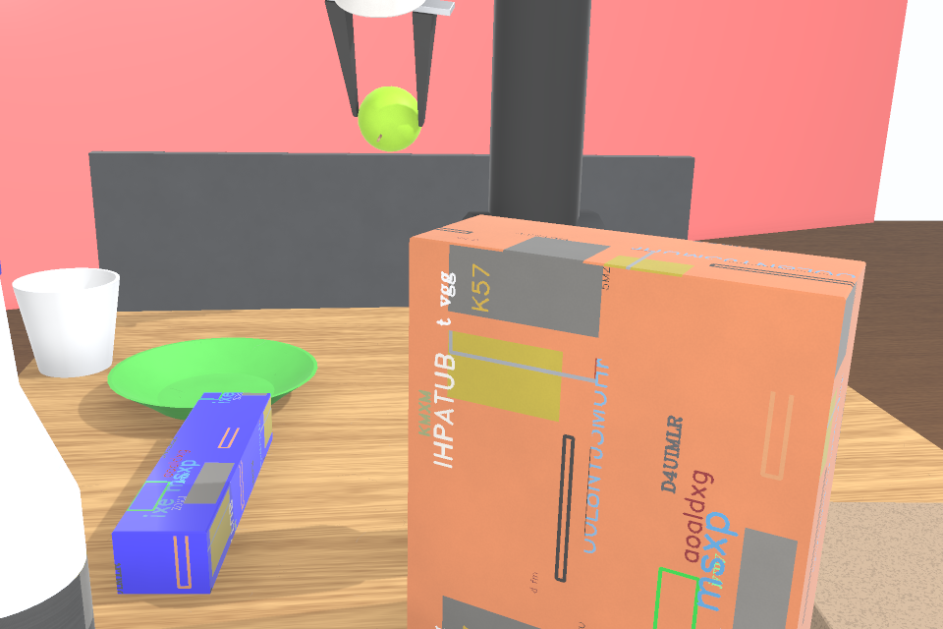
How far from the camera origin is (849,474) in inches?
25.28

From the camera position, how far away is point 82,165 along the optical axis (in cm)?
337.5

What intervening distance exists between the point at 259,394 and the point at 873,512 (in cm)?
41.0

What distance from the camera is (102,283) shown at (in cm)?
82.3

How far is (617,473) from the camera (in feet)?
1.18

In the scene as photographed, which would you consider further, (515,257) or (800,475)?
(515,257)

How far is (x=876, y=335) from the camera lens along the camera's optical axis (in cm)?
335.1

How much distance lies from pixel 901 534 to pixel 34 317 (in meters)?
0.66

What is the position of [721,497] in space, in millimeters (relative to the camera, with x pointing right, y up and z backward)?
(93, -68, -342)

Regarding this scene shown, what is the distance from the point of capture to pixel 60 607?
0.29 metres

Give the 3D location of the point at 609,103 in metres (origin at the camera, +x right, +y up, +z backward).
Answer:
(0.665, 1.015, -4.409)

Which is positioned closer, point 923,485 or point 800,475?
point 800,475

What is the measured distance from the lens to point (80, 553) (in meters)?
0.30

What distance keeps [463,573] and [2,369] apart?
216 mm

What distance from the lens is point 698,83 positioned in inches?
182.43

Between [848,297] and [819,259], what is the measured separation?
51 millimetres

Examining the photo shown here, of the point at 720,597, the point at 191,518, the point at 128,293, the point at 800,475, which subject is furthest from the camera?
the point at 128,293
